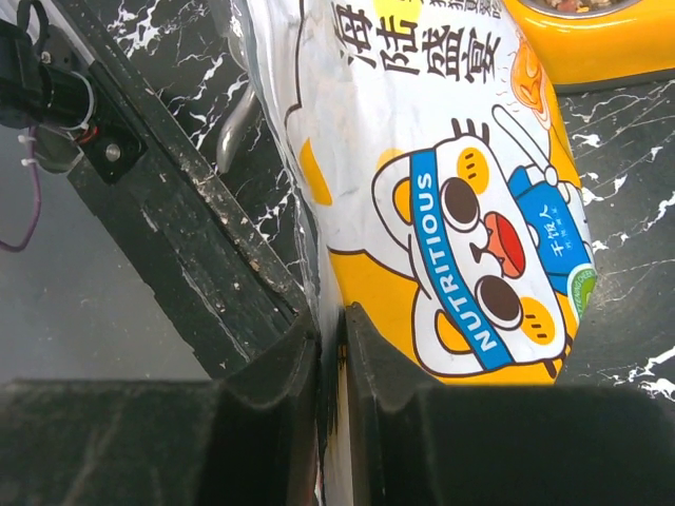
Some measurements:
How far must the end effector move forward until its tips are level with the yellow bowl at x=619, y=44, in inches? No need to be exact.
9 in
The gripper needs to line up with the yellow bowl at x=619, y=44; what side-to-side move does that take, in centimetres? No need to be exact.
Right 21 cm
